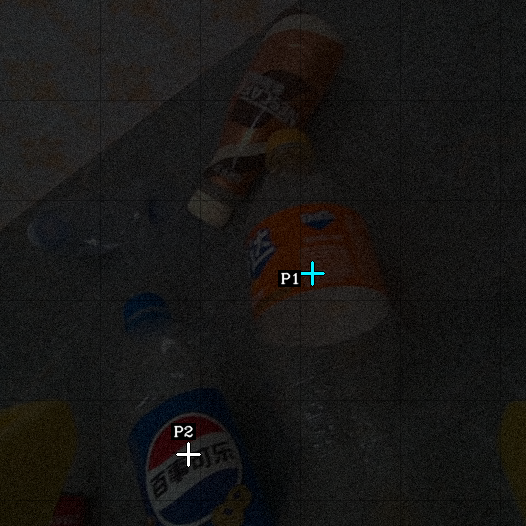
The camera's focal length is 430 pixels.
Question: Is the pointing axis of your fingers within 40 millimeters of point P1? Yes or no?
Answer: Yes.

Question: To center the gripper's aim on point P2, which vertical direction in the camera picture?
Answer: Down.

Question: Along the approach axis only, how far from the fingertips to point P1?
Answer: 105 millimeters.

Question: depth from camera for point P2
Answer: 209 millimeters.

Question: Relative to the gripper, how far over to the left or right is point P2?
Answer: Left by 47 millimeters.

